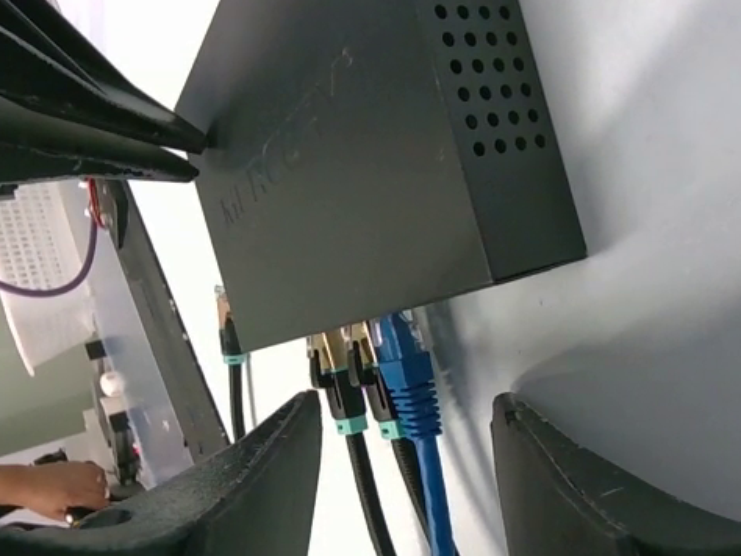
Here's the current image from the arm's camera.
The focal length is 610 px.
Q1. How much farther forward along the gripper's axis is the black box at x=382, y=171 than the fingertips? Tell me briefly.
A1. 24 mm or so.

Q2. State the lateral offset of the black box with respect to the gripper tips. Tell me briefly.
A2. From here, 5 mm to the left.

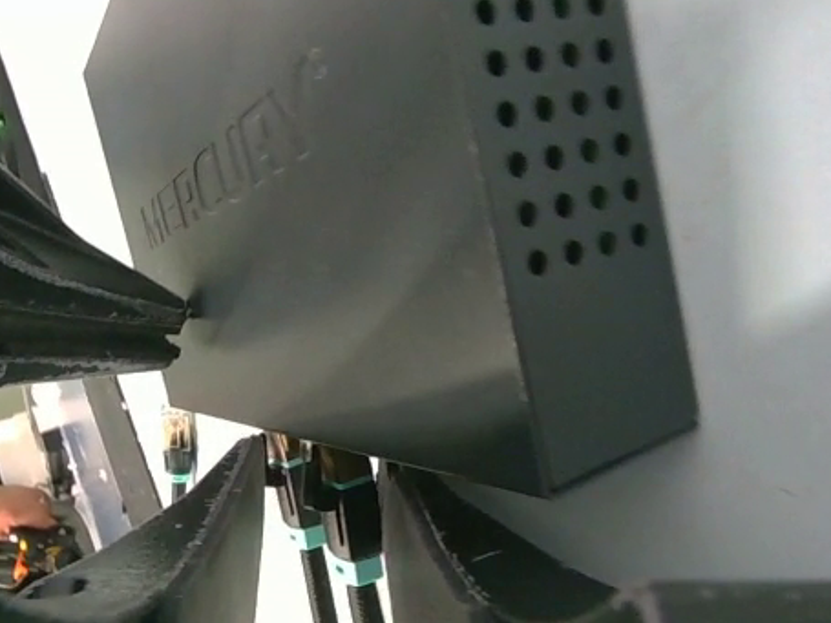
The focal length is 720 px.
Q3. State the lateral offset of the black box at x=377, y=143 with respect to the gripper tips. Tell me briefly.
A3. From here, 7 mm to the right.

